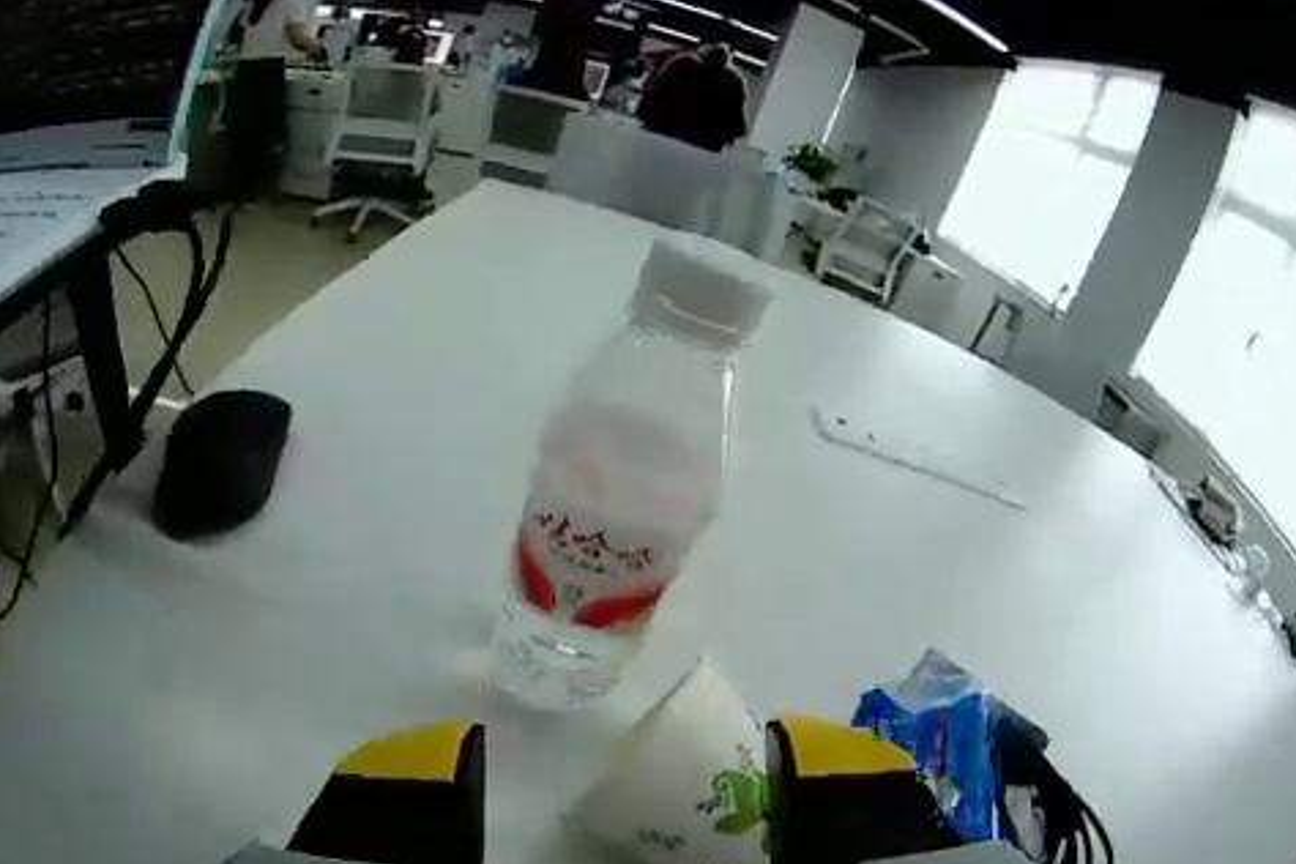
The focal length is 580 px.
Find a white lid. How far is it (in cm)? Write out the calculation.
Pixel: (693, 299)
Edges: (641, 270), (763, 311)
Size in pixels = sqrt((763 - 641)^2 + (311 - 270)^2) = 129 px
Actual size: about 2.9 cm
Distance = focal length * actual size / size in pixels = 580 * 2.9 / 129 = 13.0 cm
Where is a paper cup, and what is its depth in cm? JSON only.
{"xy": [679, 794], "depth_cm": 14.2}
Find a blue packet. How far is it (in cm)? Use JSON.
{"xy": [933, 712], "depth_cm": 21.7}
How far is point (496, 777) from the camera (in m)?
0.18
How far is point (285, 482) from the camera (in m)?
0.25
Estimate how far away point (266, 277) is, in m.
1.96
